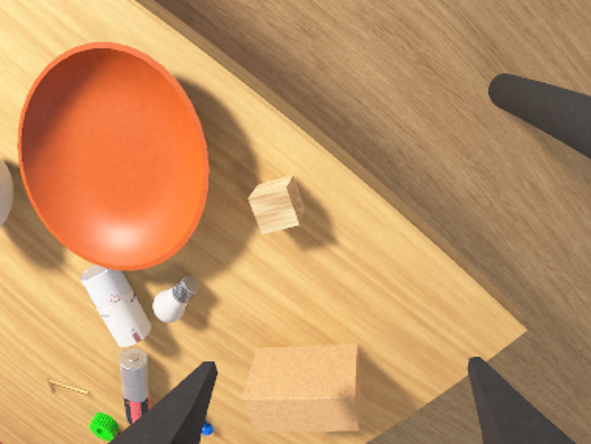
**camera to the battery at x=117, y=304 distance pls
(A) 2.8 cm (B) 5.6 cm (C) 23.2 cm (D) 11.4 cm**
C

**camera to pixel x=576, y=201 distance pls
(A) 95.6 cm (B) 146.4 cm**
A

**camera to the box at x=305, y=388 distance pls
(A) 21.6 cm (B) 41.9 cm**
A

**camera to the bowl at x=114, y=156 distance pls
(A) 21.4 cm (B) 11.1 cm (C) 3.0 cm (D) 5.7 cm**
A

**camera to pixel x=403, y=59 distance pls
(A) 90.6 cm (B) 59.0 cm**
A

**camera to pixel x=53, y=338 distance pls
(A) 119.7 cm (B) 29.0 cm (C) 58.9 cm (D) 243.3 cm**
B

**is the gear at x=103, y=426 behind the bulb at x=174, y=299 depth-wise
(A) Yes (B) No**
A

